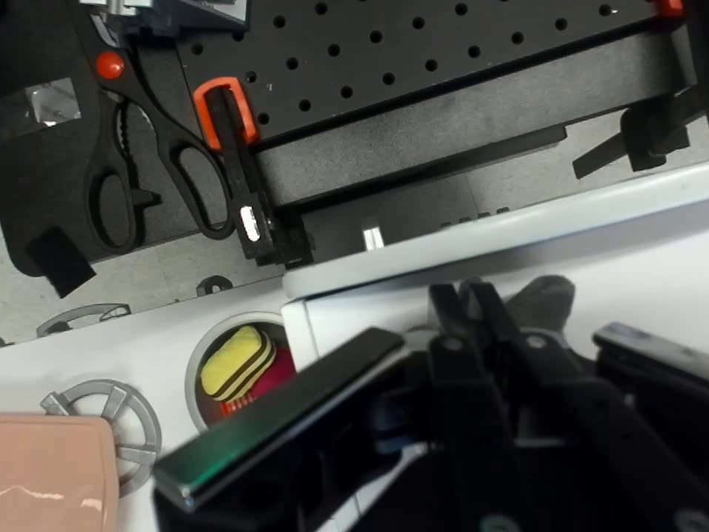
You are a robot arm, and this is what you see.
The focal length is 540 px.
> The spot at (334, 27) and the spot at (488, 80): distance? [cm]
9.5
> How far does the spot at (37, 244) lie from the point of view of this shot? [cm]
33.7
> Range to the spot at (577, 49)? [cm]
31.1
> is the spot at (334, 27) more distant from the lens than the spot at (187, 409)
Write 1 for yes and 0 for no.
0
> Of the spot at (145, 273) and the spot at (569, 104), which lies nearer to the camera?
spot at (569, 104)
